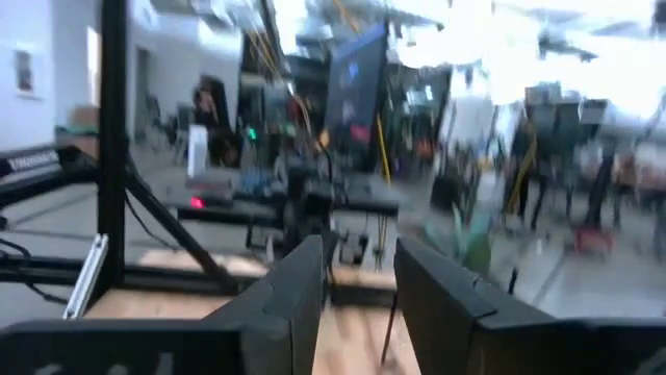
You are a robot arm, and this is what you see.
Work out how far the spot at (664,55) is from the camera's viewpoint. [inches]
around 147.2 inches

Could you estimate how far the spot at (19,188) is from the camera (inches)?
around 25.1 inches

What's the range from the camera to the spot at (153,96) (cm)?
around 408.1 centimeters

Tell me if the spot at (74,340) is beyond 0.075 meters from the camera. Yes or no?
no

